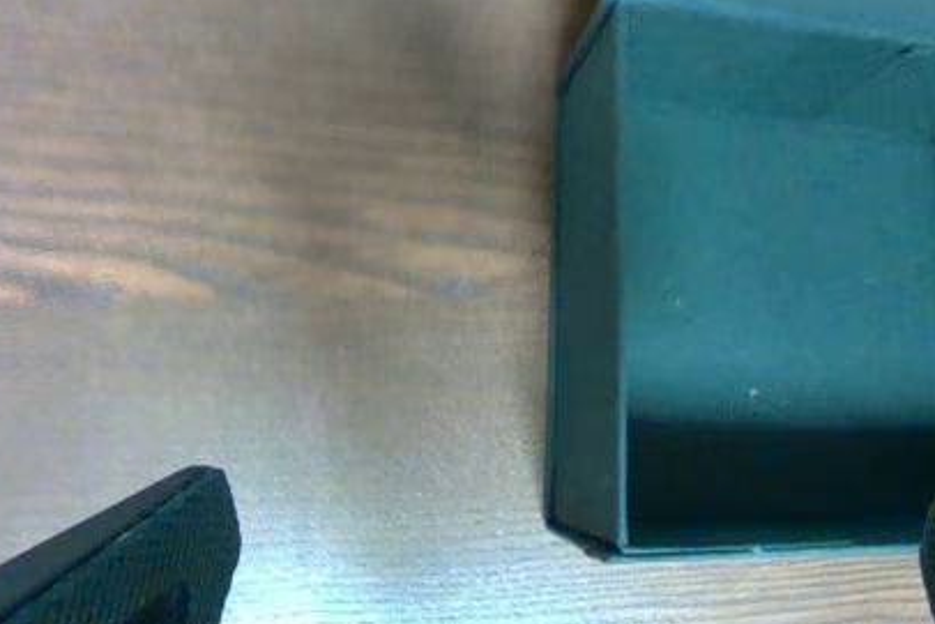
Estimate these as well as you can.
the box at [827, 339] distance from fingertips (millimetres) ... 263
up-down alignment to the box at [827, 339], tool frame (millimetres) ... down: 111
